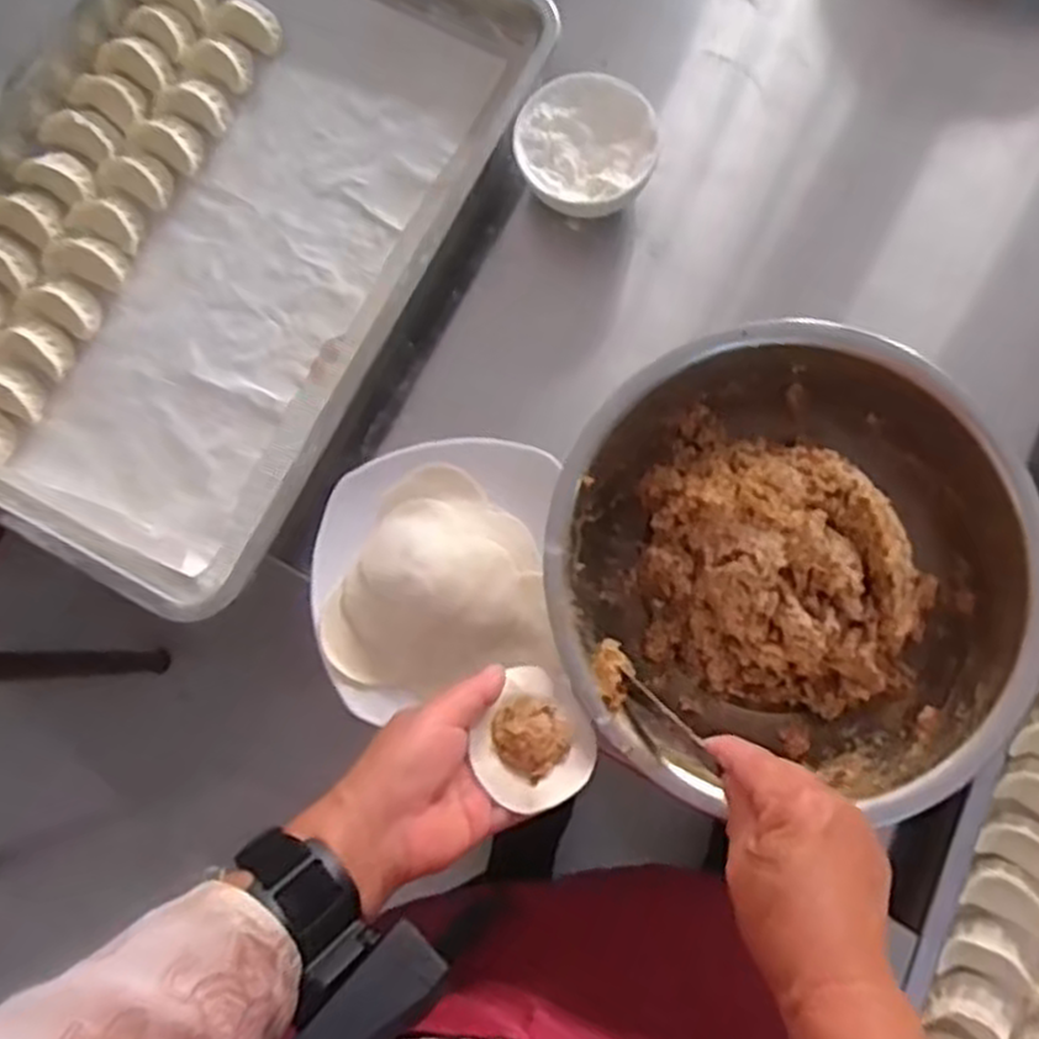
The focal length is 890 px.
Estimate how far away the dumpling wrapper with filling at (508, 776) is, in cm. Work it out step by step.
Edge pixels: (526, 665), (526, 818)
Actual span ≈ 8.3 cm
Span in the image = 818 - 665 = 153 px
Distance = focal length · actual span / span in the image = 890 · 8.3 / 153 = 48.3 cm
